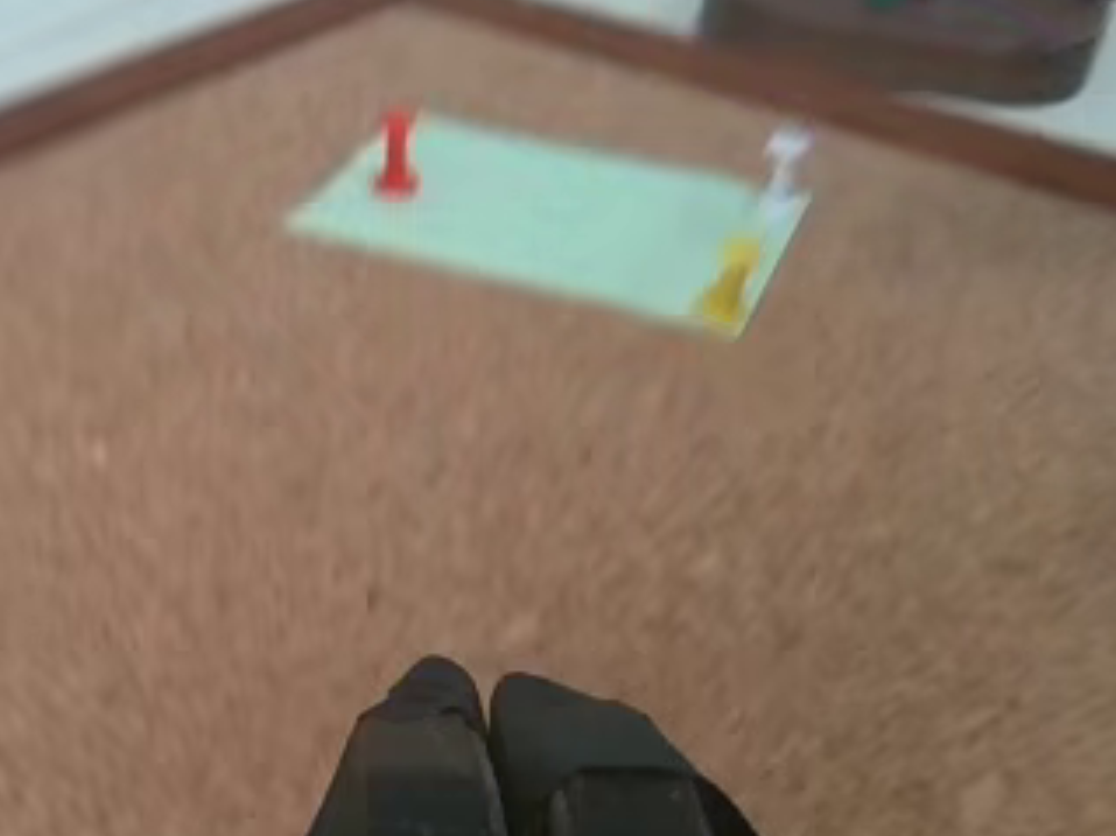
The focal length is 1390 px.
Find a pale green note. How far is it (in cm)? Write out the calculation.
Location: (558, 218)
Edge pixels: (342, 167), (775, 267)
Apparent span = √((775 - 342)² + (267 - 167)²) = 444 px
Actual span ≈ 7.6 cm
Distance from the camera = focal length × actual span / apparent span = 1390 × 7.6 / 444 = 23.8 cm
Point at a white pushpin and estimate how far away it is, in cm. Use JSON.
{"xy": [792, 141], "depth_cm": 25.0}
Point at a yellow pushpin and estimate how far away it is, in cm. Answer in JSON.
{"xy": [722, 306], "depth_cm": 20.4}
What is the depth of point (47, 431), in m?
0.178
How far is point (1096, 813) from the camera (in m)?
0.132
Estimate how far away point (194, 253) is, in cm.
21.5
